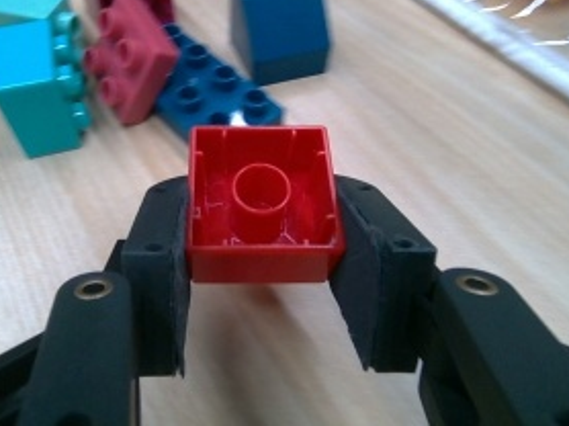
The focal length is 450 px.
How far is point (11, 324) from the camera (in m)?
0.121
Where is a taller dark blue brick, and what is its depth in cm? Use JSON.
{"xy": [281, 41], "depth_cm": 16.5}
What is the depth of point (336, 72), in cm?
17.9
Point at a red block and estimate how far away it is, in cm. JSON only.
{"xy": [263, 224], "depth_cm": 9.1}
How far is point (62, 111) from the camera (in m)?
0.143
